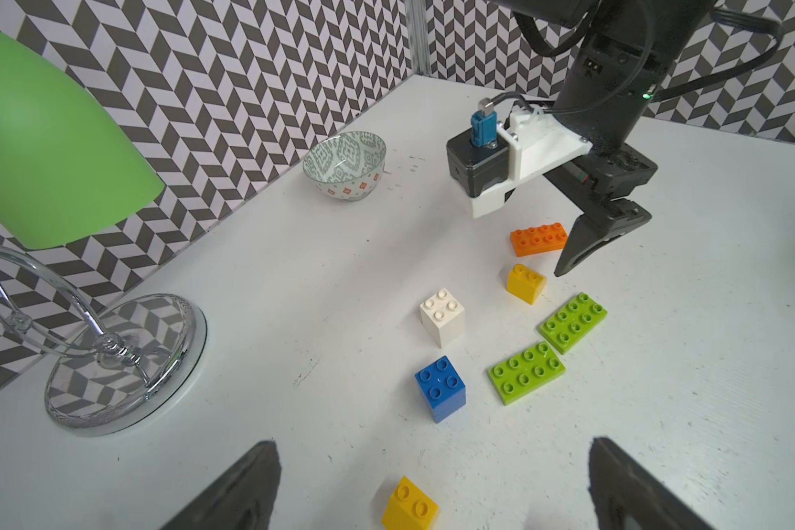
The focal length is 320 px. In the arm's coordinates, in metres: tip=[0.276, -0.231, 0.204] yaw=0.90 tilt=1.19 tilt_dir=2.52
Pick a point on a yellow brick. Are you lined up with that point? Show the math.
Yellow brick: pixel (409, 505)
Spot straight below the gripper: (447, 514)
Offset right in the picture ~ -0.025 m
Offset up in the picture ~ 0.003 m
Picture right, in the arm's axes = (cos(yaw), sin(yaw)) = (cos(0.90), sin(0.90)) = (0.622, 0.783)
Picture up, in the arm's axes = (-sin(yaw), cos(yaw)) = (-0.783, 0.622)
Move = offset right * picture right + offset up * picture up = -0.025 * (0.622, 0.783) + 0.003 * (-0.783, 0.622) = (-0.018, -0.018) m
Target = tip + move = (0.276, -0.231) + (-0.018, -0.018) = (0.258, -0.249) m
Length of the move = sqrt((-0.018)**2 + (-0.018)**2) = 0.025 m
Lined up (within 0.02 m)? 0.025 >= 0.02, so no
